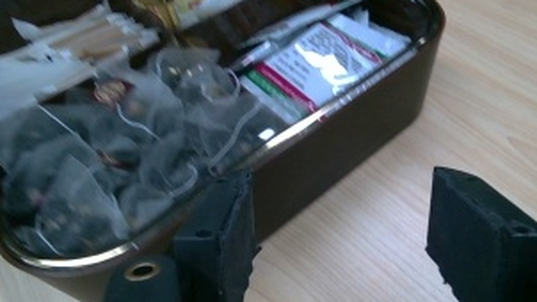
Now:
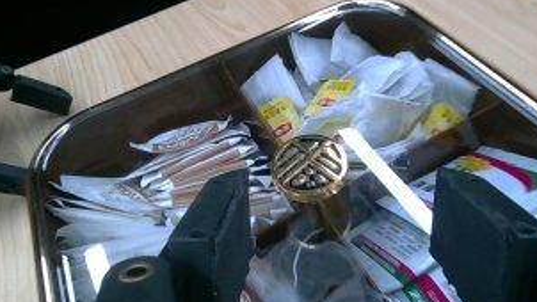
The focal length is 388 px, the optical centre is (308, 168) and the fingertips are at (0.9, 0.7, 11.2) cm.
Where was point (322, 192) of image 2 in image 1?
out of view
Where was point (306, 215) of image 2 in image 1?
[171, 42]
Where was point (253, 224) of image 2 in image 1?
[125, 52]
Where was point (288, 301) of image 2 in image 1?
[154, 84]
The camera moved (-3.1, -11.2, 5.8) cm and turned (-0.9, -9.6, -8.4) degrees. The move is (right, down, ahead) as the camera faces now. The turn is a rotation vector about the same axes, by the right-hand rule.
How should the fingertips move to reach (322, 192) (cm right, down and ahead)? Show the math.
Same point in image 1: out of view, so can't triangulate
Depth by eye ≈ 15.6 cm
Right of the camera = (x − centre x) × depth / focal length = (322 − 308) × 15.6 / 388 = 0.6 cm
Down from the camera = (y − centre y) × depth / focal length = (192 − 168) × 15.6 / 388 = 1.0 cm
From the fingertips = (right, down, depth) − fingertips = (0.6, 1.0, 15.6) − (0.9, 0.7, 11.2) = (-0.3, 0.3, 4.4) cm
Would closing now pinch that exact spot? no
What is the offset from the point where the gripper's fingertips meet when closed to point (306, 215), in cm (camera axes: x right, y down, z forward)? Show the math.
Same point in image 1: (171, 42)
Lens distortion: small
Corrected for the turn = (171, 42) rotated by (0.9, 9.6, 8.4) degrees = (259, 27)
Disparity in y = 27 − 215 = -188 px
Pixels from centre = 27 − 168 = -141 px
Depth = (focal length × move down − pixels from centre × move ahead) / disparity = (388 × (-11.2) − (-141) × 5.8) / (-188) = (-4345.6 − (-817.8)) / (-188) = -3527.8 / (-188) = 18.8 cm
Right of the camera = (x − centre x) × depth / focal length = (306 − 308) × 18.8 / 388 = -0.1 cm
Down from the camera = (y − centre y) × depth / focal length = (215 − 168) × 18.8 / 388 = 2.3 cm
From the fingertips = (right, down, depth) − fingertips = (-0.1, 2.3, 18.8) − (0.9, 0.7, 11.2) = (-1.0, 1.6, 7.6) cm
Would closing now pinch that exact spot? no
